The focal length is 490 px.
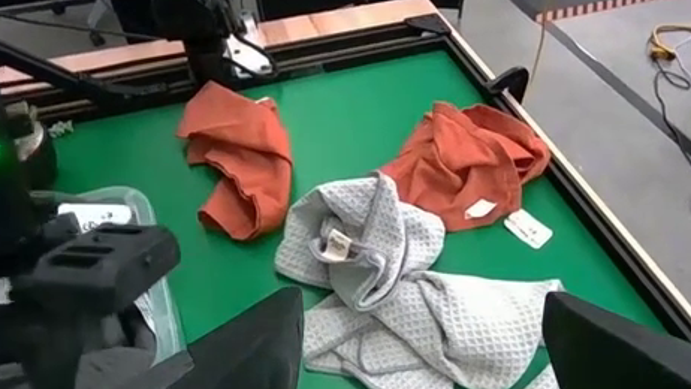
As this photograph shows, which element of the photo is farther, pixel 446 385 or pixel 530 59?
pixel 530 59

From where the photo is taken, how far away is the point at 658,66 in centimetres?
229.0

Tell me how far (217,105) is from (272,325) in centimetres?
60.8

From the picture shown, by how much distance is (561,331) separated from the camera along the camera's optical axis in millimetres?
93

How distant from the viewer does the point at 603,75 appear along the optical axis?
2.256 meters

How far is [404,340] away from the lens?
0.444 m

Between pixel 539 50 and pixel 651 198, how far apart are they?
100.3cm

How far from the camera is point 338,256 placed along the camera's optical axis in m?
0.453

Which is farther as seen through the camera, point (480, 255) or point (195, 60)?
point (195, 60)

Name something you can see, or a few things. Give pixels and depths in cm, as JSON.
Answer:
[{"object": "light grey towels", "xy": [406, 298], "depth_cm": 45.2}]

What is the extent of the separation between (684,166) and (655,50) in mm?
860

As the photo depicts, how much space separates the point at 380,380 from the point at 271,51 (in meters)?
0.565

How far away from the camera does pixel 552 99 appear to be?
2.126 metres

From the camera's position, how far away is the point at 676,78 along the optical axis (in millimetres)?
2219

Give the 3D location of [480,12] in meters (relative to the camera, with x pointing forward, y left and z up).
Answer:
(2.656, -0.740, 0.985)

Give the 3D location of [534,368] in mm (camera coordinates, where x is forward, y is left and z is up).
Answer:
(437, -179, -164)

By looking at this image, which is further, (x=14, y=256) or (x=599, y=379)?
(x=14, y=256)

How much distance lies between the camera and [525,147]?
0.582m
